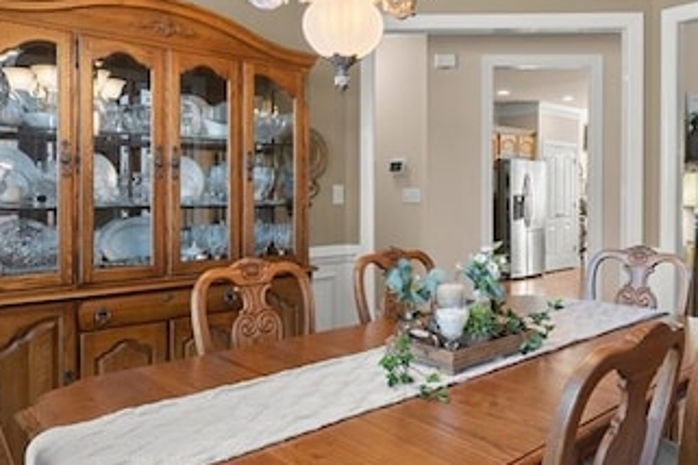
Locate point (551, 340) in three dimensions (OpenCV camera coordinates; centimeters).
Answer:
(65, 34, 193)

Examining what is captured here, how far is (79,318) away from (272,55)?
4.73 feet

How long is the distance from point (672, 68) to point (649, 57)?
159 millimetres

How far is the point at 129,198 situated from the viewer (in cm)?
269

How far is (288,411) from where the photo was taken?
1.39 m

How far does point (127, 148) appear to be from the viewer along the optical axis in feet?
8.84

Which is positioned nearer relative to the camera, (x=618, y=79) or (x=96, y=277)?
(x=96, y=277)

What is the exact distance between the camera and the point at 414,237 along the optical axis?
5632 mm

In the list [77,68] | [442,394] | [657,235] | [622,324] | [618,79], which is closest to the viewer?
[442,394]

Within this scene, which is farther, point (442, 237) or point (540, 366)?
point (442, 237)

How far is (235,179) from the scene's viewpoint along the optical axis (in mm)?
2898

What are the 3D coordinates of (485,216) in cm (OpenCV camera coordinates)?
(129, -15, 566)

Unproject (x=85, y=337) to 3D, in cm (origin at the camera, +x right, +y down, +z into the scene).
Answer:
(-100, 40, 248)

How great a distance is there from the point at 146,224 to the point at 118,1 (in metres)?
0.90

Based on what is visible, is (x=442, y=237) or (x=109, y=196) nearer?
(x=109, y=196)

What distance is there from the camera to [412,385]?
153 cm

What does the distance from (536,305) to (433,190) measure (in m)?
3.22

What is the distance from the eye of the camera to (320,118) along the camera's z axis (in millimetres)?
3645

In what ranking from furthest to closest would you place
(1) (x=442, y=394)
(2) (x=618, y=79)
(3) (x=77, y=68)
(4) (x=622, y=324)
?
(2) (x=618, y=79), (3) (x=77, y=68), (4) (x=622, y=324), (1) (x=442, y=394)

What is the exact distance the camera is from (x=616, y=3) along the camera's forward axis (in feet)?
11.7

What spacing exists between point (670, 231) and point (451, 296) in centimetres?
248

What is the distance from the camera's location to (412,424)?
4.27 feet

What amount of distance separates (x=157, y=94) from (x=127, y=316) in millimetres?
923
